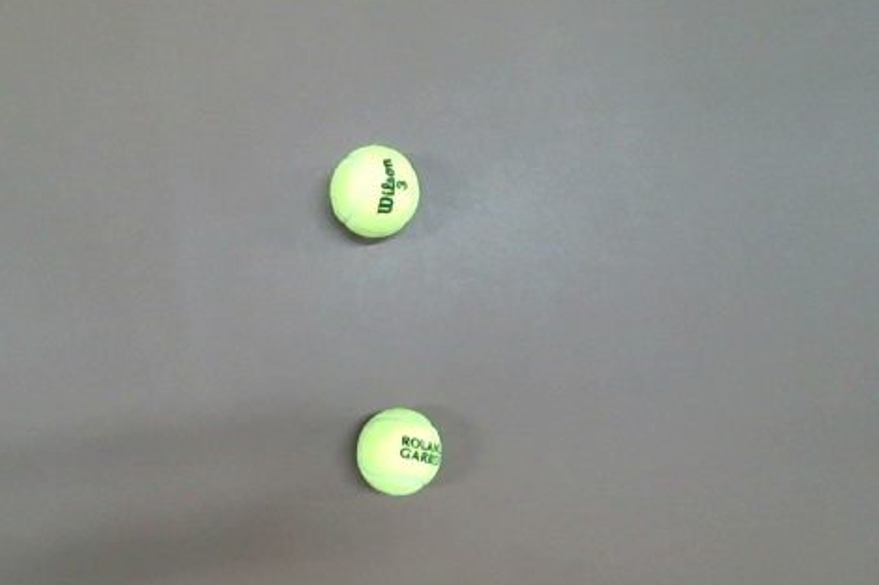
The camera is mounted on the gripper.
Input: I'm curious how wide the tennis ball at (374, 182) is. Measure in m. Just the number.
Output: 0.066
